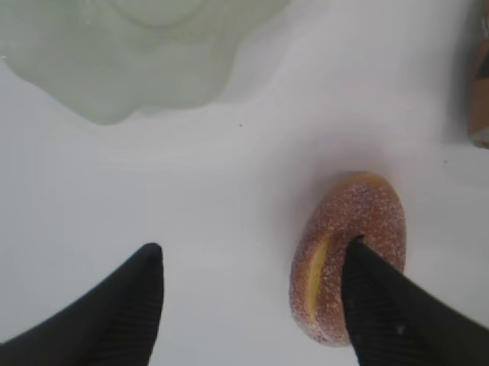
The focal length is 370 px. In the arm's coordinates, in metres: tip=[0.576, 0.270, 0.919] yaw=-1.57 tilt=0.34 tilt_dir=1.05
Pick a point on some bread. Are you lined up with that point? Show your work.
Bread: pixel (364, 206)
Where the gripper would land: (313, 175)
Gap right in the image ≈ 0.034 m
Gap up in the image ≈ -0.006 m
Image right, in the arm's axes = (cos(yaw), sin(yaw)) = (cos(-1.57), sin(-1.57)) = (0.001, -1.000)
Image up, in the arm's axes = (-sin(yaw), cos(yaw)) = (1.000, 0.001)
Move = gap right × image right + gap up × image up = 0.034 × (0.001, -1.000) + (-0.006) × (1.000, 0.001) = (-0.006, -0.034) m
New position = tip + move = (0.576, 0.270) + (-0.006, -0.034) = (0.570, 0.236) m
Distance to move = √((-0.006)² + (-0.034)²) = 0.035 m
Lined up (within 0.02 m)? 0.035 ≥ 0.02, so no
